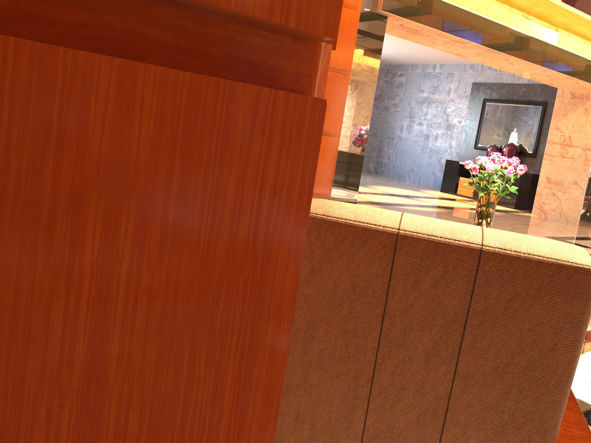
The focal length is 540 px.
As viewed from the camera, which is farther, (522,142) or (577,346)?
(522,142)

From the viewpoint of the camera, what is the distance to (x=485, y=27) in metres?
8.05

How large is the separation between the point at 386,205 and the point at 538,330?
28.0 feet

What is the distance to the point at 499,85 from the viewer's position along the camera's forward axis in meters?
13.6

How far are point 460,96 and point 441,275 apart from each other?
14677mm

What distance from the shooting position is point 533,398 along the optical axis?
0.99 metres

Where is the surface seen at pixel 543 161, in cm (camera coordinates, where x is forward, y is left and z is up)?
(1151, -531, 129)

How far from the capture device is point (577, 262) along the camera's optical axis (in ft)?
2.99

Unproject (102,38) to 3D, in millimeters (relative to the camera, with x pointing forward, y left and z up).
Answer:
(368, 132, 125)

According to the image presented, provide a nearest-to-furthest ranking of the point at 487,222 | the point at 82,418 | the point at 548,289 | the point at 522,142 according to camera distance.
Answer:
the point at 82,418 < the point at 548,289 < the point at 487,222 < the point at 522,142

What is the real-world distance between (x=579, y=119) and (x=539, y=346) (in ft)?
37.8

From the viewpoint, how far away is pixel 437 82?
15.3m

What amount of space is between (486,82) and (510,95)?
2.73ft

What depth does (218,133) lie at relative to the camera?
0.41 metres

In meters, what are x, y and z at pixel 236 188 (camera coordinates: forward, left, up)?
(0.43, 0.05, 0.03)

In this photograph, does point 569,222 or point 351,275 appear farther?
point 569,222

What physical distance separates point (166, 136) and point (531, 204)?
44.5 feet

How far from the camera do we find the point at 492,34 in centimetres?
817

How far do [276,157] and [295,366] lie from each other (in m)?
0.74

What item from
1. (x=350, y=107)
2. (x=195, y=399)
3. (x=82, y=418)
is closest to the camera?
(x=82, y=418)

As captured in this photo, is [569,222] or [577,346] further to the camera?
[569,222]

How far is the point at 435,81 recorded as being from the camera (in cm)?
1531

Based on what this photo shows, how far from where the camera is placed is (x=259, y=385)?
48 centimetres
